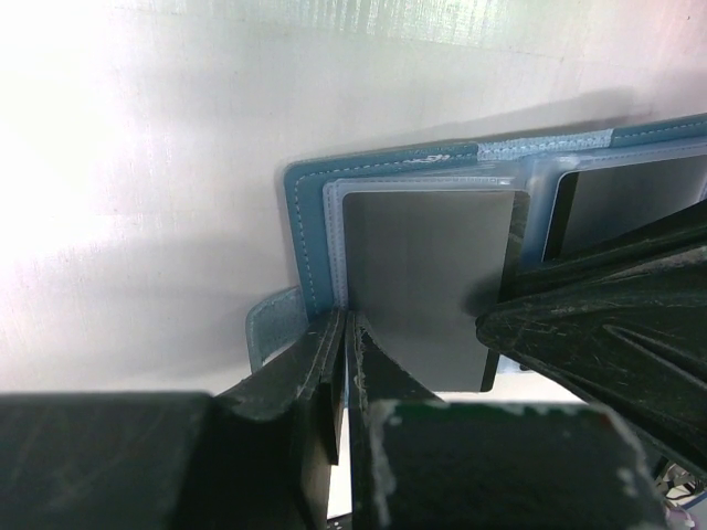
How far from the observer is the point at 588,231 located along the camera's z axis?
14.6 cm

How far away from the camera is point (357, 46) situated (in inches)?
4.41

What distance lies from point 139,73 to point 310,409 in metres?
0.09

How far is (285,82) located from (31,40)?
0.177 feet

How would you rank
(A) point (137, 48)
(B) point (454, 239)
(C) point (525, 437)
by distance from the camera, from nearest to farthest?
1. (C) point (525, 437)
2. (A) point (137, 48)
3. (B) point (454, 239)

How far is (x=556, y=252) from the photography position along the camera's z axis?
0.478ft

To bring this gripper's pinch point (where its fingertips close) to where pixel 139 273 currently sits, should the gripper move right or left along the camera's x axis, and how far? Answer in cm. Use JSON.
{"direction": "left", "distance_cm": 5.7}

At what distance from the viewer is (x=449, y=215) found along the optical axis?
13.5 cm

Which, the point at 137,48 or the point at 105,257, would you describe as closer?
the point at 137,48

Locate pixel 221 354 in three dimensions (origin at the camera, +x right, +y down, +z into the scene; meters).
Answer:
(-0.046, 0.029, 0.145)

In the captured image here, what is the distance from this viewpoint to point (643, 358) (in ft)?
0.37

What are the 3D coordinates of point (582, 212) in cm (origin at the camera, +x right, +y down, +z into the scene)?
(7.5, -1.9, 14.3)

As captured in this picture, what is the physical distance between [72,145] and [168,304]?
50 millimetres

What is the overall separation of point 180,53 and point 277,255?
0.06m

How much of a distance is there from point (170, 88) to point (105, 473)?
0.10 m

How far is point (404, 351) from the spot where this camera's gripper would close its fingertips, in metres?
0.03

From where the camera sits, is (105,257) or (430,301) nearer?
(105,257)

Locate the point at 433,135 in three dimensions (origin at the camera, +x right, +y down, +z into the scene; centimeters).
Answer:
(2.3, -4.1, 13.2)

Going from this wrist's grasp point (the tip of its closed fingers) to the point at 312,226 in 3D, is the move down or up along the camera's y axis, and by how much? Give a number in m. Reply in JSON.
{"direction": "up", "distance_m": 0.029}

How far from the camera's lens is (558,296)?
123 millimetres

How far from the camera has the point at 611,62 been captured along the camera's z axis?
0.14 metres

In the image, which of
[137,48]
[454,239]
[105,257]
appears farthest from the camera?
[454,239]

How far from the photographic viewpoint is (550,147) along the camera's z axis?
0.443 ft

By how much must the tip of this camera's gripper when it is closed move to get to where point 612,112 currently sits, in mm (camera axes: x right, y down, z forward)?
(94, -72, 1)

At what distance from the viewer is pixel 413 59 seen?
11.9 centimetres

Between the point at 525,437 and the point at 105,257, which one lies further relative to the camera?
the point at 105,257

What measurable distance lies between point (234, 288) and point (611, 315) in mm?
108
